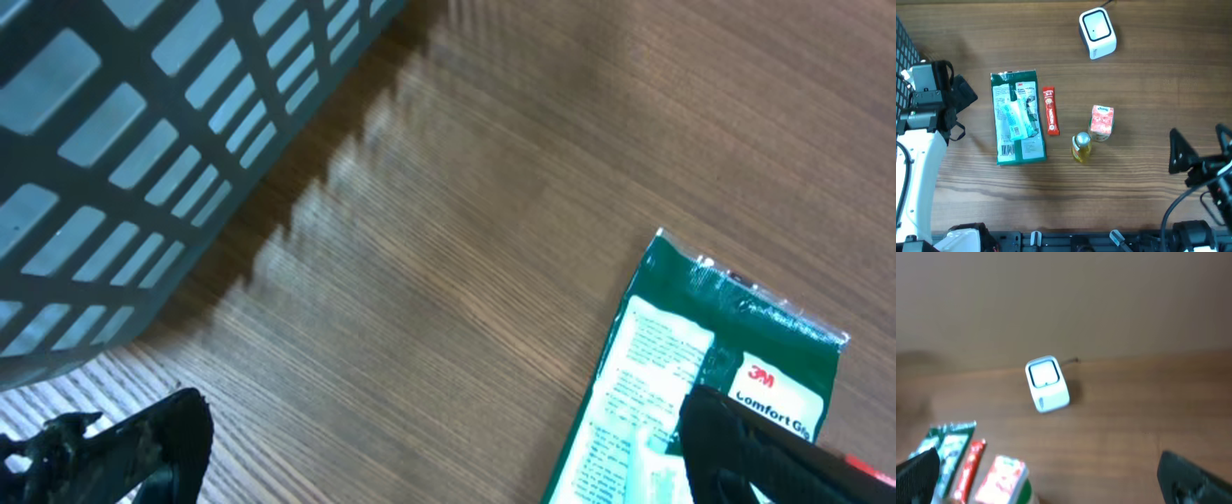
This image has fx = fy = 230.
For the scanner near (1047, 383) and the carton near (1002, 479), whose distance to the camera is larger? Format: JSON -> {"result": "scanner"}
Tell me how far into the scene the spot at (1115, 484) sits, measured from the camera. Answer in centimeters. Format: JSON -> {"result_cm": 41}
Quick one: depth of the spot at (1129, 269) in centimeters? Format: JSON -> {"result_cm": 56}
The spot at (1074, 303) is less than 130 cm from camera, true? Format: JSON -> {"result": true}
Can you see whether the spot at (1027, 451) or the spot at (1155, 333) is farther from the camera? Format: JSON -> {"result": "spot at (1155, 333)"}
Verify: the spot at (1078, 462) has smaller depth from the camera than the spot at (1076, 306). Format: JSON -> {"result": true}
